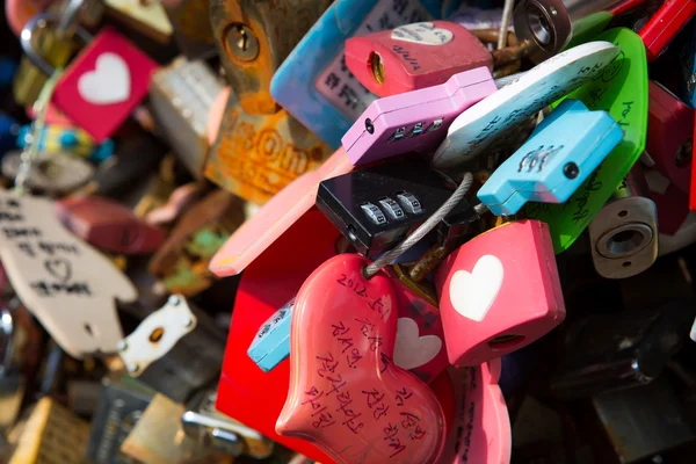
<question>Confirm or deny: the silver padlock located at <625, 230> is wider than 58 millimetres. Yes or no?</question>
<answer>no</answer>
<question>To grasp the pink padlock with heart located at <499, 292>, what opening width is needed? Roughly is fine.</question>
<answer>42 millimetres</answer>
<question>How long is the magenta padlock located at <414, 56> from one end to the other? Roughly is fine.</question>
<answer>51 millimetres</answer>
